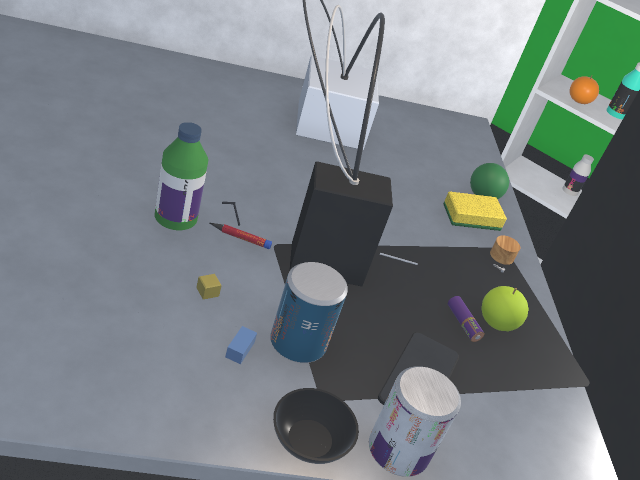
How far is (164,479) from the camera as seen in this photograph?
6.057 ft

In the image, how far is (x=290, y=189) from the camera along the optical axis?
48.68 inches

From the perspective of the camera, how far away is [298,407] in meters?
0.887

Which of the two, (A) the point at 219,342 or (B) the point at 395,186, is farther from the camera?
(B) the point at 395,186

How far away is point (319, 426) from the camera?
886mm

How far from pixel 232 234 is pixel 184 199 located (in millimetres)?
91

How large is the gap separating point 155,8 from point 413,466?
0.992m

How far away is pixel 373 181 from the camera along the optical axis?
3.395ft

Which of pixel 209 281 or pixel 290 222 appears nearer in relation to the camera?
pixel 209 281

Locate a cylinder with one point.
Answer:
[505,250]

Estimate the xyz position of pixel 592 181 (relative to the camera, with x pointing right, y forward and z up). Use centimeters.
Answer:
(60.7, 171.2, 13.0)

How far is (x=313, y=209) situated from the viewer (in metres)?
1.011

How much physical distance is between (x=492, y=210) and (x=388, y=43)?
42.2 cm

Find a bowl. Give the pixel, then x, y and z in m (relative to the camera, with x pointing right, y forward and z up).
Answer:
(315,425), at (-0.005, 0.885, -0.214)

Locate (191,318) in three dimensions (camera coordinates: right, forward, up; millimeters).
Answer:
(-162, 971, -99)

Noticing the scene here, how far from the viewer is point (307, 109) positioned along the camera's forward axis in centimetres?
133.2

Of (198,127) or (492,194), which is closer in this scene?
(198,127)

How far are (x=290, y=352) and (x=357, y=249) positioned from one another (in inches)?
7.36

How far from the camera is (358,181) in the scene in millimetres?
1017
